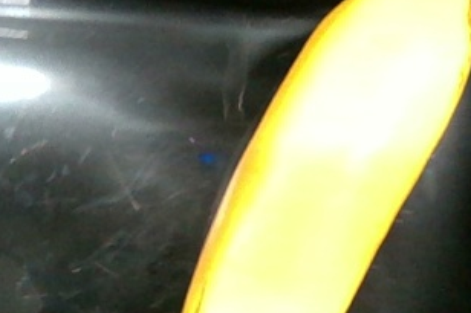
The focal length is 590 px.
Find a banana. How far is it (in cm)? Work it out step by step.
Position in the image: (352, 125)
Edges: (213, 225), (360, 281)
Span in pixels = √((360 − 213)² + (281 − 225)²) = 157 px
Actual span ≈ 3.3 cm
Distance from the camera = focal length × actual span / span in pixels = 590 × 3.3 / 157 = 12.4 cm
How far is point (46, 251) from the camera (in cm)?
19.1
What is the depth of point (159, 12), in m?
0.183
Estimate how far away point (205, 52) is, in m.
0.186
